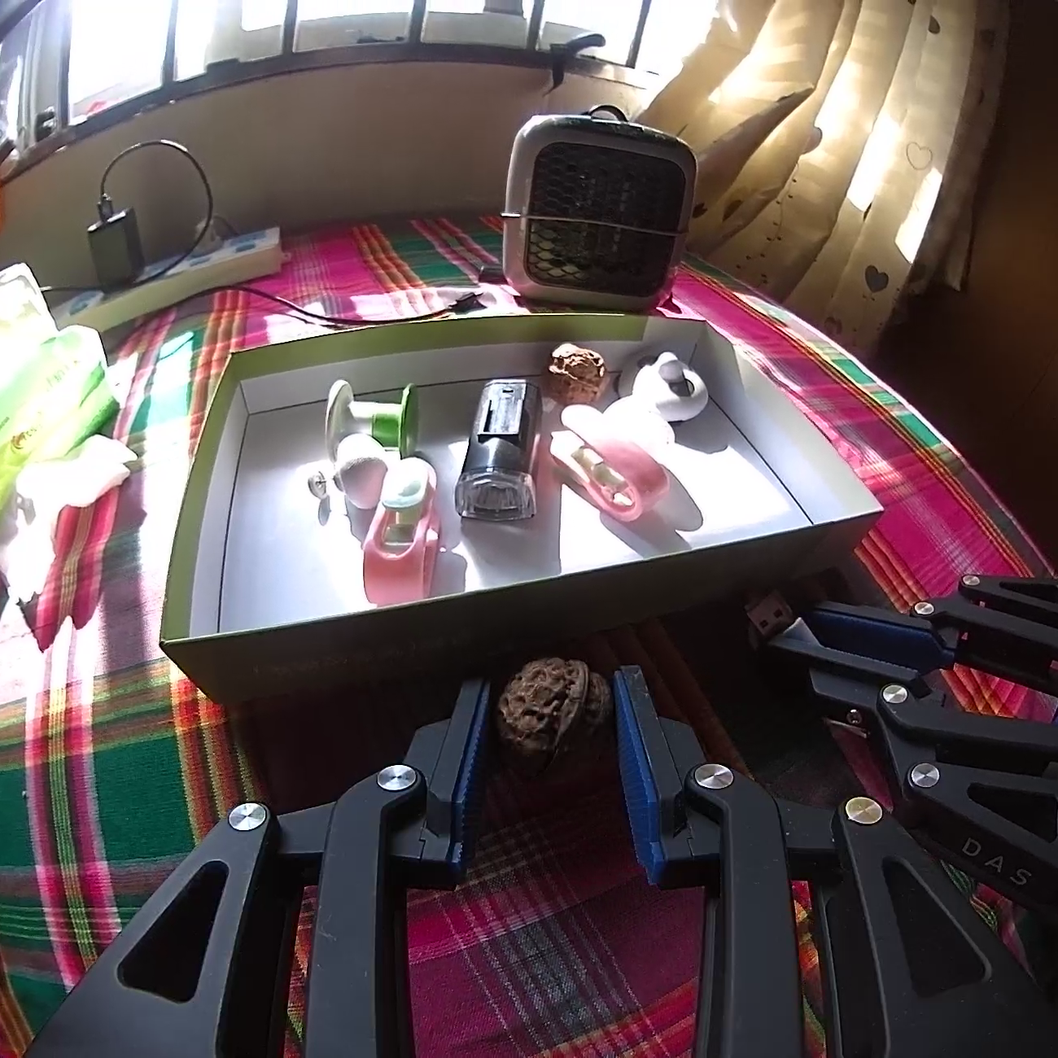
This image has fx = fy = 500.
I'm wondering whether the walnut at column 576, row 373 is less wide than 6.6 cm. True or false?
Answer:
True
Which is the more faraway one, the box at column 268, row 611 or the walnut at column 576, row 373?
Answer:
The walnut is more distant.
